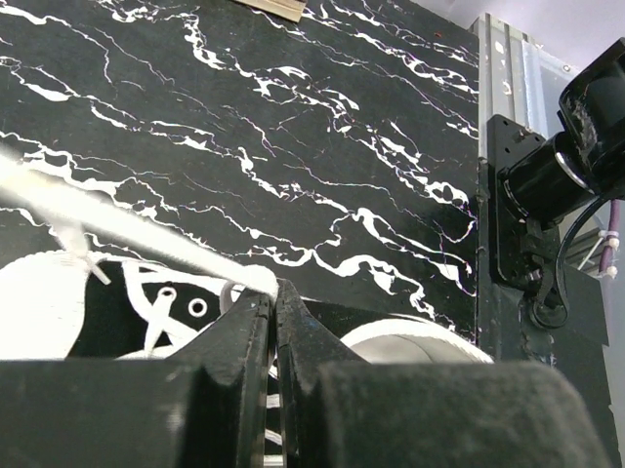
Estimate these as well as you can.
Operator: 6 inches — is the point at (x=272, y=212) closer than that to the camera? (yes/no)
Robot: no
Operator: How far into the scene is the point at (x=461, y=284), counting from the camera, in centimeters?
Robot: about 33.2 centimeters
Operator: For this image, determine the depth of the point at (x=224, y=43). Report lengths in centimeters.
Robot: about 35.4 centimeters
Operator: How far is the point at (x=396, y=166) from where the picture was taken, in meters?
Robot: about 0.367 meters
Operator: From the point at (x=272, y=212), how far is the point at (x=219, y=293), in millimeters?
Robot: about 108 millimeters
